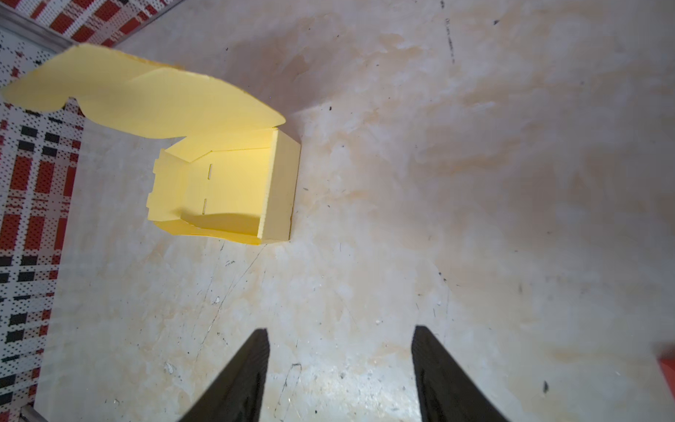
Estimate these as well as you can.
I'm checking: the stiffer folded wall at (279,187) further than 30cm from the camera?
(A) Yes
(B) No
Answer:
B
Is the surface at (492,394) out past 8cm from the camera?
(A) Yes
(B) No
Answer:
A
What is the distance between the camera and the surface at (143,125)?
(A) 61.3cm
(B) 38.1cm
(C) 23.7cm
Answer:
C
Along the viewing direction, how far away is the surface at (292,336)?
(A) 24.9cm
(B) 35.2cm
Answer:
A
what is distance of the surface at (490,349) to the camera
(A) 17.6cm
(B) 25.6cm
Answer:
A
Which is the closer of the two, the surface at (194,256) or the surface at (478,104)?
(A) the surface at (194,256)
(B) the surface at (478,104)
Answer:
B
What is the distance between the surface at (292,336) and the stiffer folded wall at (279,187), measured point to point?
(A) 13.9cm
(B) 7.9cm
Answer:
A
